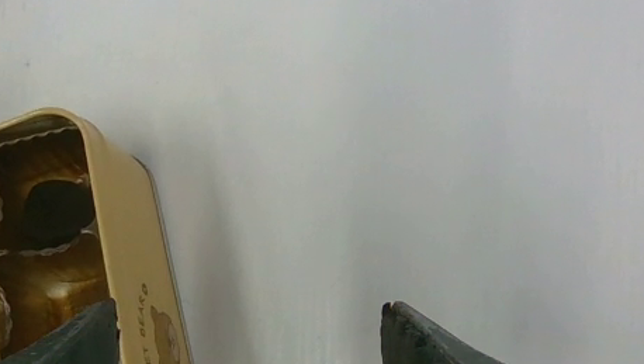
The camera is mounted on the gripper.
point column 175, row 107 distance from viewpoint (meters): 0.270
spatial distance point column 636, row 339 to point column 329, row 345 (meters): 0.108
Euclidean point column 83, row 83–point column 352, row 86 (meters): 0.125
